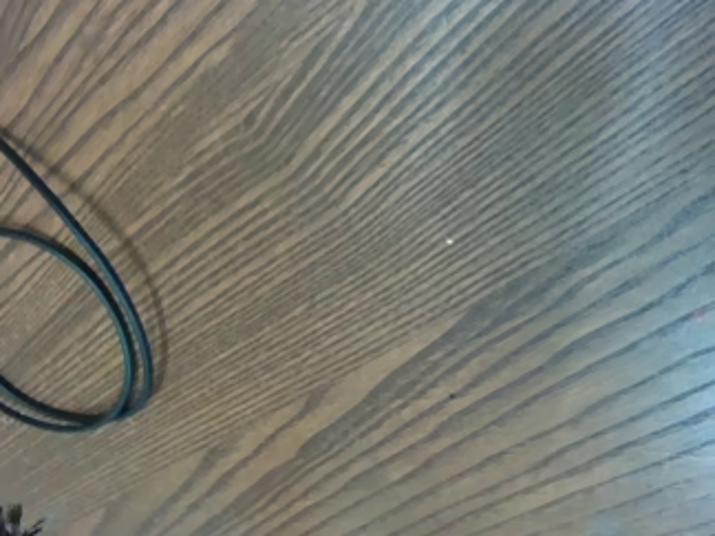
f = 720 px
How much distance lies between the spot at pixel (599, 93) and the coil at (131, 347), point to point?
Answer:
I'd say 21.9 cm.
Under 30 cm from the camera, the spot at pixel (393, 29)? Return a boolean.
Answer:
true
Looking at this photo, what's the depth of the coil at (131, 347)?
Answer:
31.0 cm, roughly.
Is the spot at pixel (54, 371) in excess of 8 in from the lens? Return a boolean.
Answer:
true
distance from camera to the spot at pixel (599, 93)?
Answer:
The spot at pixel (599, 93) sits about 18.1 cm away.
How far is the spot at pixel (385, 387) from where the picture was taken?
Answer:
That's 26.0 cm.
